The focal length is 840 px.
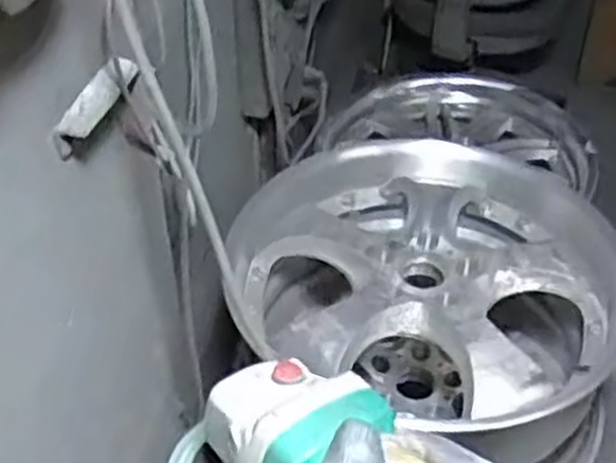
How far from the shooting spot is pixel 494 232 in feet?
3.932

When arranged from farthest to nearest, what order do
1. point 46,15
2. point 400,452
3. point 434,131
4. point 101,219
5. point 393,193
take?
point 434,131 > point 393,193 > point 101,219 > point 46,15 > point 400,452

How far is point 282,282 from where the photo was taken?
123.4 centimetres

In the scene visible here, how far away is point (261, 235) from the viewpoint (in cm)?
108.6

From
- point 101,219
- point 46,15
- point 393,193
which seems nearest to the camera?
point 46,15

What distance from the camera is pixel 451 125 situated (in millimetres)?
1554

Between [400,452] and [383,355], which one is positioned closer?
[400,452]

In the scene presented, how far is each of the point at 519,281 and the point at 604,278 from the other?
0.100 m

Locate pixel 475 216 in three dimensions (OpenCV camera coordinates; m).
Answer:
(0.237, -0.021, 1.194)

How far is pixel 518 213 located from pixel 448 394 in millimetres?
266

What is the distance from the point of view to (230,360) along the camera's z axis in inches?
44.87

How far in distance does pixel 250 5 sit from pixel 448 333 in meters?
0.563

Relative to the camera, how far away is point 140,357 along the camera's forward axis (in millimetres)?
966

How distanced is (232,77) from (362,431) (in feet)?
3.310

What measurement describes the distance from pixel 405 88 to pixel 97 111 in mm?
895

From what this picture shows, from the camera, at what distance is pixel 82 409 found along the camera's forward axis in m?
0.868

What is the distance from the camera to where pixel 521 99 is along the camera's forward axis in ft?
5.047

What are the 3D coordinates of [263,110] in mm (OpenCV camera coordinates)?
(-73, -197, 1357)

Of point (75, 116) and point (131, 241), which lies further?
point (131, 241)

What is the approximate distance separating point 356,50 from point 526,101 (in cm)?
65.7

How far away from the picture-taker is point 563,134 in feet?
4.917

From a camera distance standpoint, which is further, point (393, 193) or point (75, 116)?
point (393, 193)

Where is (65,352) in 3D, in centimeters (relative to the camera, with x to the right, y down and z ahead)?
(-24.1, 12.0, 82.2)
